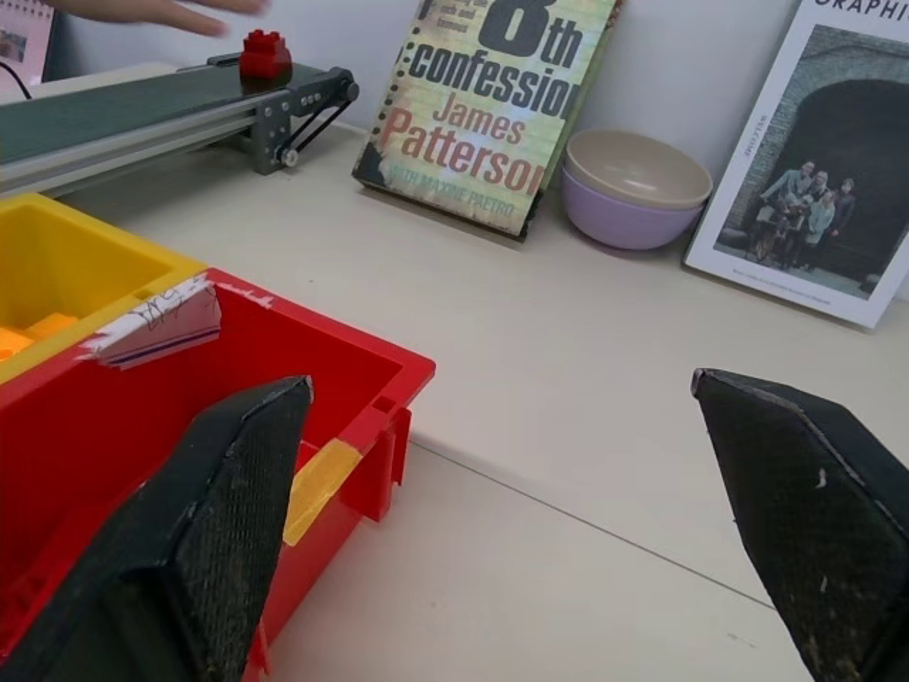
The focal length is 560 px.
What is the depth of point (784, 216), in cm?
49.2
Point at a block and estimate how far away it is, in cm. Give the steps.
Pixel: (263, 53)
Edge pixels: (264, 80), (267, 33)
Span in pixels = √((267 − 264)² + (80 − 33)²) = 47 px
Real span ≈ 4.4 cm
Depth = focal length × real span ÷ span in pixels = 560 × 4.4 ÷ 47 = 52.4 cm
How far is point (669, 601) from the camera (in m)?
0.25
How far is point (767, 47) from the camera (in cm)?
52.0
